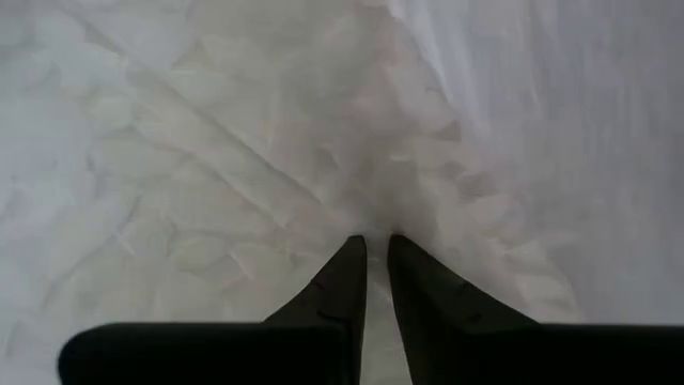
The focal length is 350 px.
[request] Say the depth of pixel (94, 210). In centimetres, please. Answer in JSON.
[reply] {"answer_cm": 10.3}
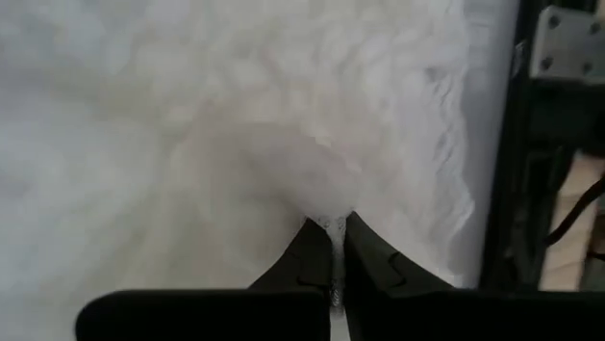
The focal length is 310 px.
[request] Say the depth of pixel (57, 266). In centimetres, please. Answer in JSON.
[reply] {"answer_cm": 15.0}
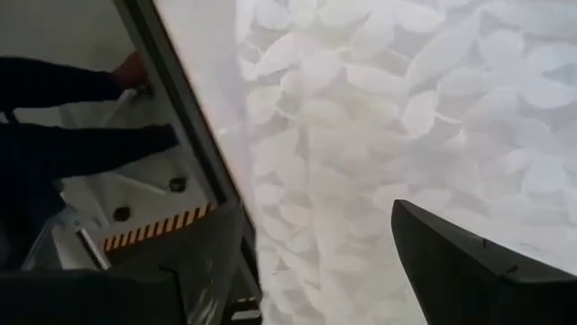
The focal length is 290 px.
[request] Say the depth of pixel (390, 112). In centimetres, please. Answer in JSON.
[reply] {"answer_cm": 11.4}
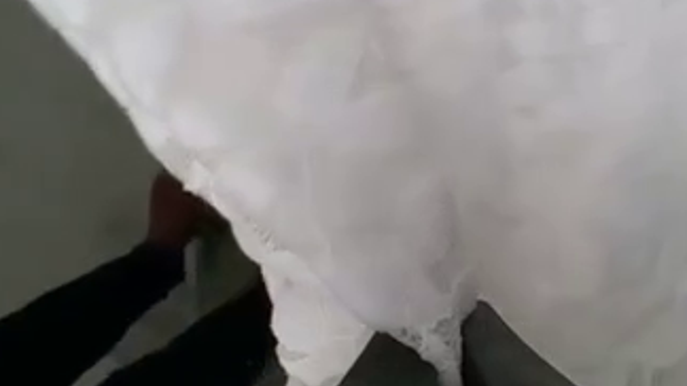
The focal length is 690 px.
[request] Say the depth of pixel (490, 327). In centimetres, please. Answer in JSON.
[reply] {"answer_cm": 9.2}
